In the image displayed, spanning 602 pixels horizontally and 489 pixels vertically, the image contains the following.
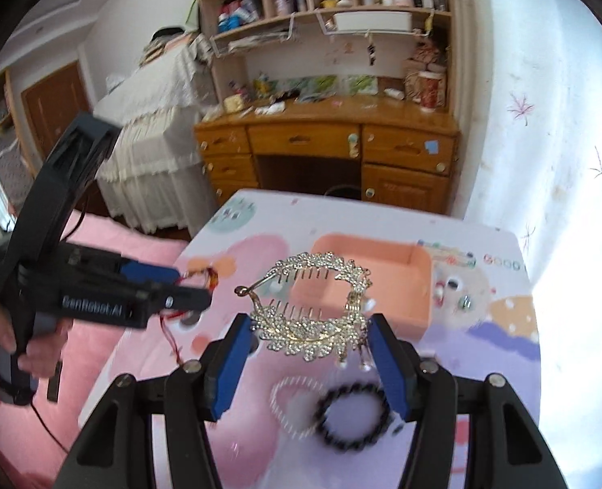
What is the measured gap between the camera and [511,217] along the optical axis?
1.317ft

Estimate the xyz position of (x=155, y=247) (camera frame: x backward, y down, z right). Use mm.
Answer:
(-710, 7, -477)

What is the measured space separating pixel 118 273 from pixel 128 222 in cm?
211.2

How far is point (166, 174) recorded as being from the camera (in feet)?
4.154

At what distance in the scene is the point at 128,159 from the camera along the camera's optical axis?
1289 mm

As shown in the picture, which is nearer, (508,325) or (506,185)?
(508,325)

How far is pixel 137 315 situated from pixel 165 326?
29.9cm

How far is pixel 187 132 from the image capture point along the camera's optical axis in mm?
1161

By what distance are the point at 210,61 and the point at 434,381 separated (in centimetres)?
148.7

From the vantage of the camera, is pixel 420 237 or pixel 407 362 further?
pixel 420 237

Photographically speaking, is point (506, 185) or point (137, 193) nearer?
point (506, 185)

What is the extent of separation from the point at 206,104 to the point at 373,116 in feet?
2.996

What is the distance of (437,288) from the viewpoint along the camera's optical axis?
1.079 ft

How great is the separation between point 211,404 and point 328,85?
1.476 metres

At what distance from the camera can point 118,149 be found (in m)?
1.289

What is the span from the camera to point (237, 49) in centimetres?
86.3

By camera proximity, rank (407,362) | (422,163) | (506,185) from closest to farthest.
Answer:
(407,362) → (506,185) → (422,163)

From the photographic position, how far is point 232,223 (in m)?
0.516

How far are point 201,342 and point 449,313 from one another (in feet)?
1.181

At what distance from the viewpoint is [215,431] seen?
0.225 m

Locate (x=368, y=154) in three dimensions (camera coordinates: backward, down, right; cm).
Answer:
(-84.7, -33.2, 24.4)

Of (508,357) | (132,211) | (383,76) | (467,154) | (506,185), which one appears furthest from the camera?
(132,211)

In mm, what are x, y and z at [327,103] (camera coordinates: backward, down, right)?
(-978, -636, 114)
